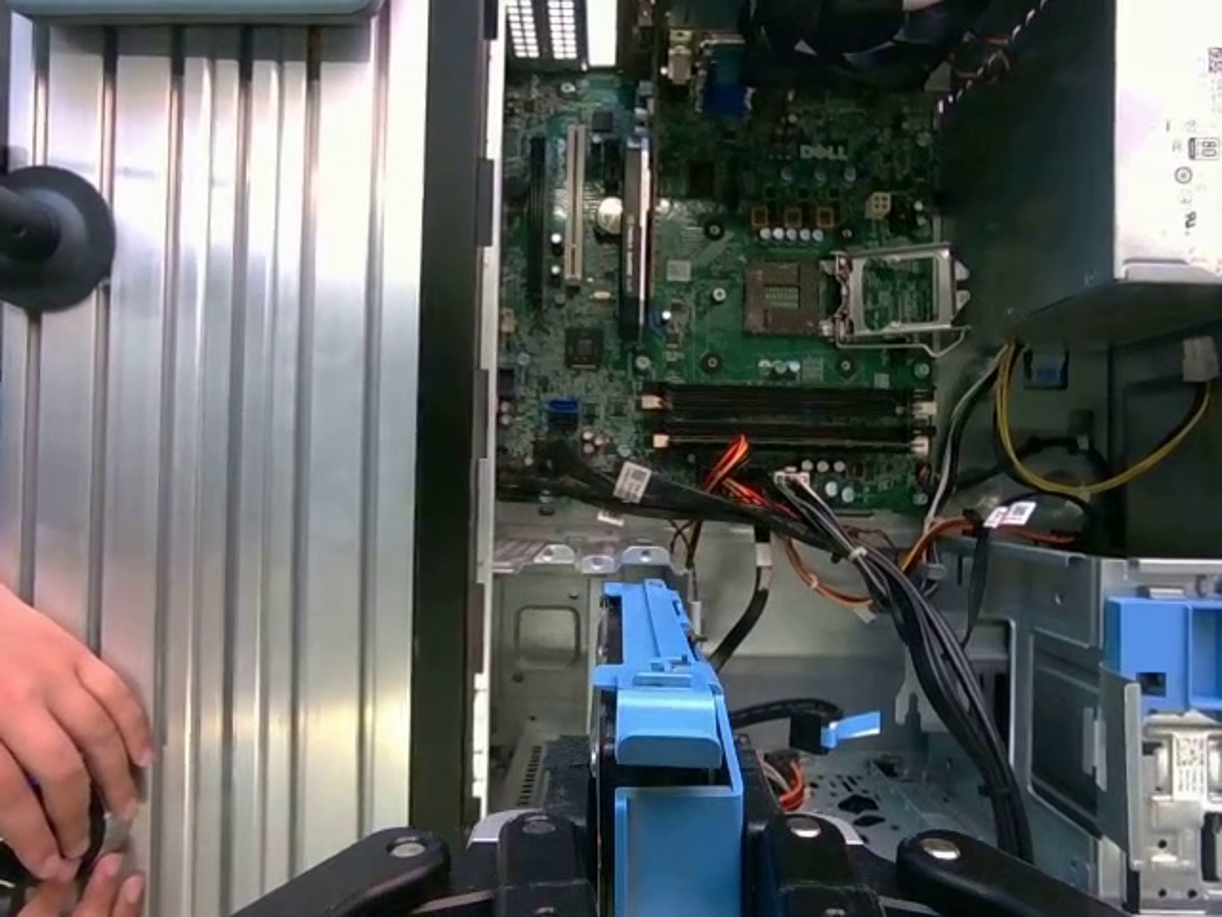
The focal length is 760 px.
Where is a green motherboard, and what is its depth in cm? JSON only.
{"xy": [760, 186], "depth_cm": 42.5}
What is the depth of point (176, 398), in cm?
43.3
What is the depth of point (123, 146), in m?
0.435
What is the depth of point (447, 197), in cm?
26.4
